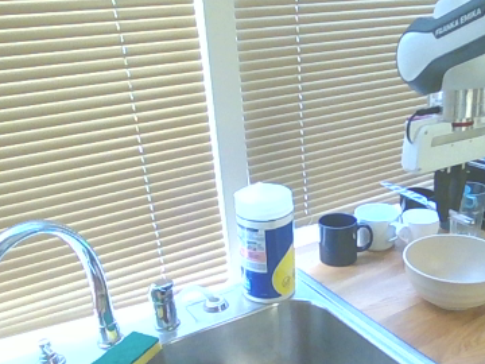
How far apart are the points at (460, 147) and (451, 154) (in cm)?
2.0
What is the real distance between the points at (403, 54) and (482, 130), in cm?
25.0
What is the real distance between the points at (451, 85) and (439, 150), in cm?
14.1
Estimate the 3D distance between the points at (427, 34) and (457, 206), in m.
0.34
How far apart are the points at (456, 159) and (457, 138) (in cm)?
3.4
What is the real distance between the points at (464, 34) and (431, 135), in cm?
22.5
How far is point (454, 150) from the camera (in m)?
0.85
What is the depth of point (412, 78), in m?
0.70
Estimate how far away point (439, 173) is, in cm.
86.9
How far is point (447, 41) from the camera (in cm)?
63.0
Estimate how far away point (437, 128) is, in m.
0.81
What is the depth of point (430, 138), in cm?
81.5
